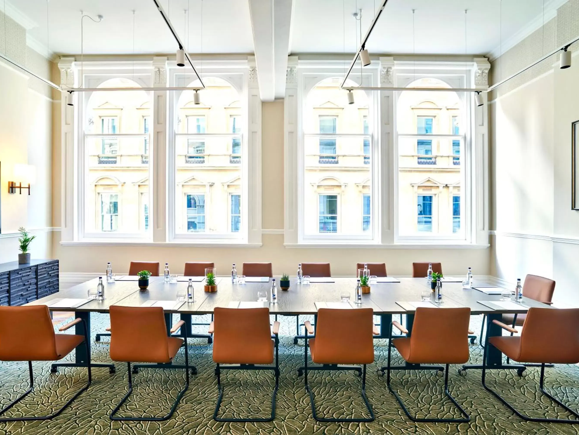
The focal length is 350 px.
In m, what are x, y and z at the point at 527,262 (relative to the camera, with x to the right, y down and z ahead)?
(3.72, 0.70, 5.55)

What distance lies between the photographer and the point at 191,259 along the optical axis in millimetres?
6398

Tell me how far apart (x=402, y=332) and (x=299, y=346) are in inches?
60.1

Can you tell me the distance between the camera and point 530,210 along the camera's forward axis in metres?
5.47

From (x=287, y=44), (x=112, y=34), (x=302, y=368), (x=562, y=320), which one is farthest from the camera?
(x=112, y=34)

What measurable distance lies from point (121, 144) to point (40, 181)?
58.6 inches

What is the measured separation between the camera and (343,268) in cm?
639

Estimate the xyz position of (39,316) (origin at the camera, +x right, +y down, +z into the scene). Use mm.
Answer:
(-1971, 780, 2761)

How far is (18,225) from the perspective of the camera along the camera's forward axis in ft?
17.9

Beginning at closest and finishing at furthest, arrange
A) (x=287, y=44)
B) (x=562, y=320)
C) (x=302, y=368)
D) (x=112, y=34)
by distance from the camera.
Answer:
(x=562, y=320), (x=302, y=368), (x=287, y=44), (x=112, y=34)

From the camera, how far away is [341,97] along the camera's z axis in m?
6.58

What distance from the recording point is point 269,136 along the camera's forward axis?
6.35 meters

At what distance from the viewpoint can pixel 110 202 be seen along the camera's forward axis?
666 centimetres

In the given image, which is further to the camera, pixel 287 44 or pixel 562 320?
pixel 287 44

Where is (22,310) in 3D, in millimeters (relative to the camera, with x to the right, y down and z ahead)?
(-2086, 722, 2727)

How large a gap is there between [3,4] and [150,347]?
5.42 m

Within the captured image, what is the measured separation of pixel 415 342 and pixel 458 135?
5.04m

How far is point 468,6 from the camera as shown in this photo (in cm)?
504

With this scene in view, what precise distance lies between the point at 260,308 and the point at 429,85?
19.3ft

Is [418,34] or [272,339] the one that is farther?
[418,34]

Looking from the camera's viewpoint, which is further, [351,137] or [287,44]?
[351,137]

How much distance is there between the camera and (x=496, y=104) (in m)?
6.32

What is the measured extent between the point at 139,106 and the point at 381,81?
14.8 feet
